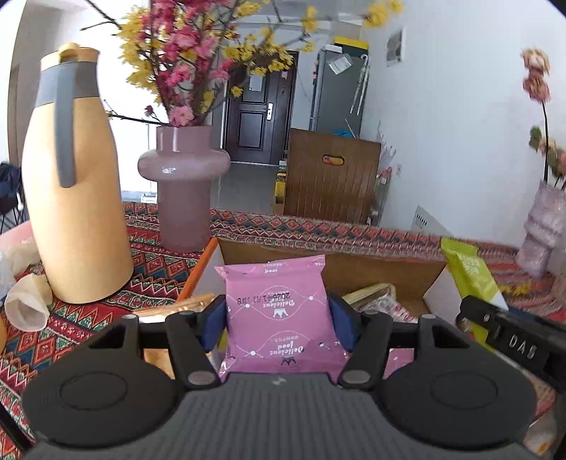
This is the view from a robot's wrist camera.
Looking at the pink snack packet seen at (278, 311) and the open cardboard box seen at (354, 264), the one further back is the open cardboard box.
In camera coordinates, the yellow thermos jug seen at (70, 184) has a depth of 0.200 m.
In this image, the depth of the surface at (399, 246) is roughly 0.523 m.
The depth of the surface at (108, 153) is 0.248 m.
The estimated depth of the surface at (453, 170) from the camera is 1.079 m.
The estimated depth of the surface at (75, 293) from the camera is 0.253 m.
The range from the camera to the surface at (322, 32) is 3.203 m.
